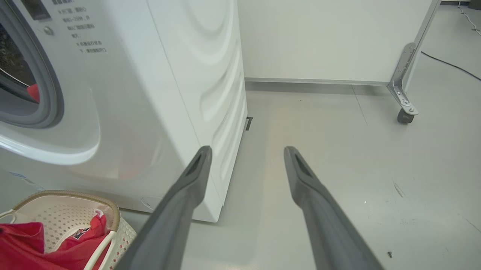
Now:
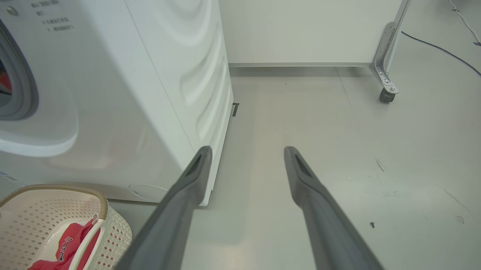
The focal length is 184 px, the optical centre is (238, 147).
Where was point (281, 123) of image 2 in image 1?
[294, 140]
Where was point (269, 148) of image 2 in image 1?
[282, 165]
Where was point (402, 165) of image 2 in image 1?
[422, 190]
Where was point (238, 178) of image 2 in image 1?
[249, 194]
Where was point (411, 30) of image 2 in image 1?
[432, 51]
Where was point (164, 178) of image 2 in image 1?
hidden
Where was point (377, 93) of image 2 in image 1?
[395, 113]
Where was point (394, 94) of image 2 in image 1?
[412, 115]
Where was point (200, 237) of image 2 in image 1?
[207, 254]
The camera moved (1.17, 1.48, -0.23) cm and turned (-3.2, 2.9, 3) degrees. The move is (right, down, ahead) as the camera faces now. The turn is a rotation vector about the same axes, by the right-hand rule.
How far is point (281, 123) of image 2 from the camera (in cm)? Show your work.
Same point in image 1: (294, 140)
Lens distortion: small
Without the rotation = (294, 140) rotated by (3.2, -2.9, -3) degrees = (283, 127)
Disparity in y = 127 - 123 = 4 px, too small to triangulate
Depth ~ 68.0 cm
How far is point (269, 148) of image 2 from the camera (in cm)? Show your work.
Same point in image 1: (282, 165)
Lens distortion: small
Without the rotation = (282, 165) rotated by (3.2, -2.9, -3) degrees = (273, 152)
Disparity in x = 273 - 269 = 4 px, too small to triangulate
Depth ~ 61.1 cm
